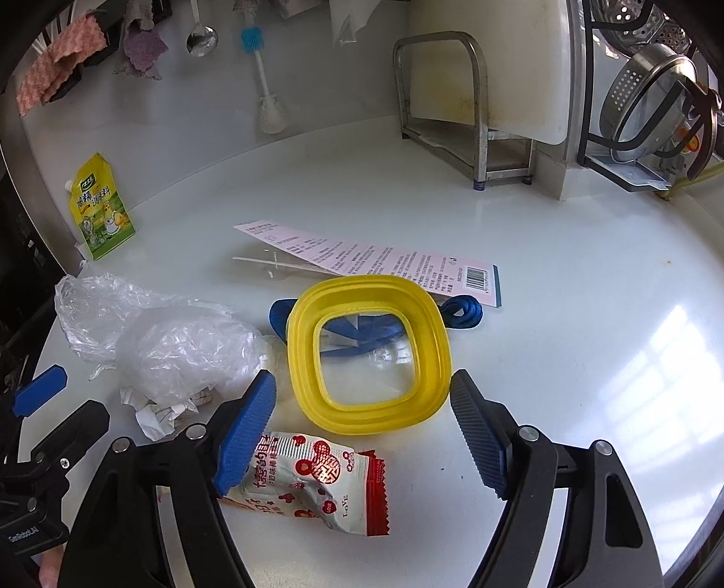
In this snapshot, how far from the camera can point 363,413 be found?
0.412 ft

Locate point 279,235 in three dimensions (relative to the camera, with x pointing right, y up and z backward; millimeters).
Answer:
(-61, 43, -199)

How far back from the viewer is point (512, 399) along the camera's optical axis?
0.122 meters

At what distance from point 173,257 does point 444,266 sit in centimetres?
28.8

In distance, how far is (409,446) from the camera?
11.7 centimetres

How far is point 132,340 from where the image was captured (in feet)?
0.286

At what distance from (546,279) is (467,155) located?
174mm

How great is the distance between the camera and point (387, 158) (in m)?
0.351

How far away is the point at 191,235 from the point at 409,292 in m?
0.295

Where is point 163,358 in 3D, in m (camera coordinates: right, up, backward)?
(-0.074, -0.023, -0.085)

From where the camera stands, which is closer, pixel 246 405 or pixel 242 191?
pixel 246 405

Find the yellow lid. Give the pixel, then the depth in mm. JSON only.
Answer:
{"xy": [368, 351], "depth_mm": 156}

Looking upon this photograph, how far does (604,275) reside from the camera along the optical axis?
16.4 cm

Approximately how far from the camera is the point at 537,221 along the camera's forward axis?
219 mm

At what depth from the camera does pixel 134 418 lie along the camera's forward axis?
0.139 metres

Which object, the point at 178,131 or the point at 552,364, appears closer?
the point at 552,364

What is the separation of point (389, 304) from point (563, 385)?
0.353 feet

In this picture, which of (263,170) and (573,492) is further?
(263,170)
